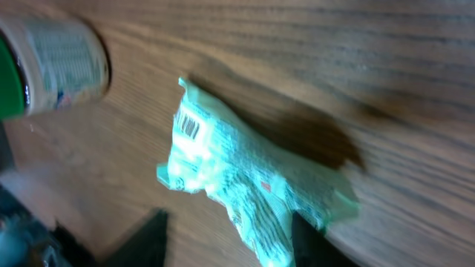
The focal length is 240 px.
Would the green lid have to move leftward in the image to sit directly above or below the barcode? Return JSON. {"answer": "no"}
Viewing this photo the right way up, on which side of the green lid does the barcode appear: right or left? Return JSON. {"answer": "right"}
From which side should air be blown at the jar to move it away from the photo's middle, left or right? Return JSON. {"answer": "right"}
